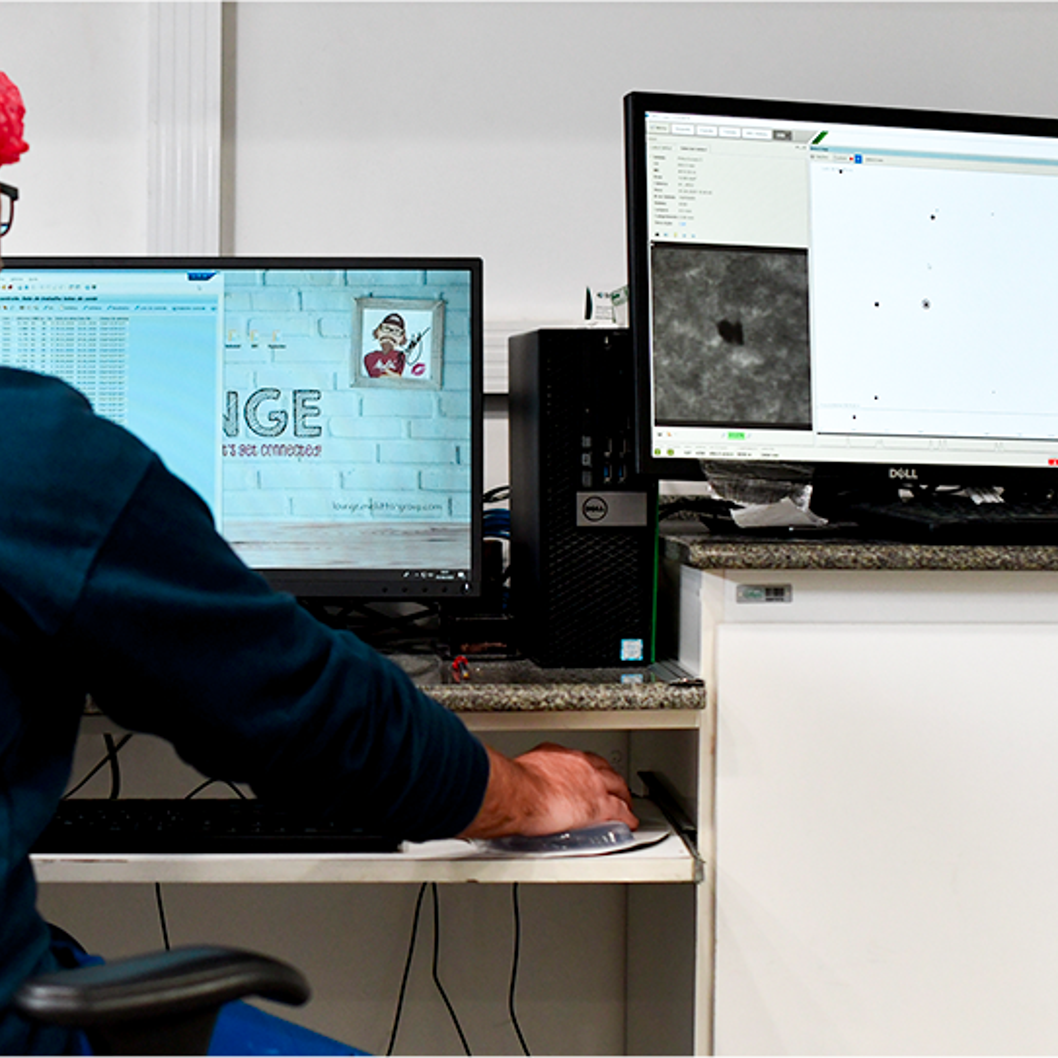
**Question:** How far does the camera sit from the second monitor at [283, 400]? Use centimeters.
**Answer:** 163

**Question:** For this image, determine the depth of the keyboard at [199, 831]. Use centimeters.
**Answer:** 140

**Question:** Roughly how far is the desktop computer tower at [575, 501] from the keyboard at [199, 831] in the actual scene? Use centimeters.
**Answer:** 45

